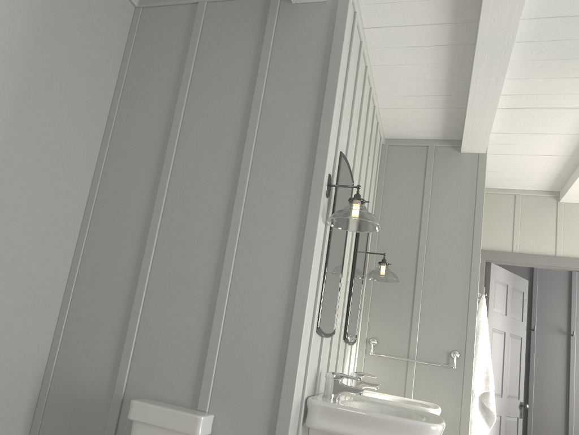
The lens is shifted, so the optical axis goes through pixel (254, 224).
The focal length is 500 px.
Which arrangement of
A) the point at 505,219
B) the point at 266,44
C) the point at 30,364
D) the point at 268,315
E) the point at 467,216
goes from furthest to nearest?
the point at 505,219
the point at 467,216
the point at 266,44
the point at 30,364
the point at 268,315

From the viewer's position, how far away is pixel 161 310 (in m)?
2.20

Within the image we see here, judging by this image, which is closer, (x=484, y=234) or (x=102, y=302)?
(x=102, y=302)

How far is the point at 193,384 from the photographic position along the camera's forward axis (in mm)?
2069

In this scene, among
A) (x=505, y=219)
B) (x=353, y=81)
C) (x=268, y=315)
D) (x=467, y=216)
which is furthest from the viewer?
(x=505, y=219)

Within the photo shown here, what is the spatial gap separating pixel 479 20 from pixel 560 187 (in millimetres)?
2533

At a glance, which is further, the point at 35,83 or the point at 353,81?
the point at 353,81

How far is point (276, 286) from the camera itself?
6.78 feet

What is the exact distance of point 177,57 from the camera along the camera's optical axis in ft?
8.39

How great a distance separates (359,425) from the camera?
197 centimetres

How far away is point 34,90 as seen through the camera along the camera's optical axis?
212cm

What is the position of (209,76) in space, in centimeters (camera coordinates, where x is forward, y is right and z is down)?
(246, -22, -73)

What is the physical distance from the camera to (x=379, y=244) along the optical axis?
12.3ft

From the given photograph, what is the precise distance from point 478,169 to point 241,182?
2.22 metres

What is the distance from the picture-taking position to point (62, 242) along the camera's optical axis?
2349 mm

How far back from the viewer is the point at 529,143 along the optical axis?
142 inches

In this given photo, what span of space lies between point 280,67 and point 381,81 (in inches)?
41.3

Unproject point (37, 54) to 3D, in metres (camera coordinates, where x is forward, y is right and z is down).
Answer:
(2.12, -0.92, -0.72)

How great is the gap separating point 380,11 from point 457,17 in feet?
1.23

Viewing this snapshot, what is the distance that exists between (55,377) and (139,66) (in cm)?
159

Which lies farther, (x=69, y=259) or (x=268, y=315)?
(x=69, y=259)

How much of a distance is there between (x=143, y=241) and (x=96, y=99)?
769 millimetres

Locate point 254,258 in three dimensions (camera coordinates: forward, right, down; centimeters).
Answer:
(213, 0, 14)
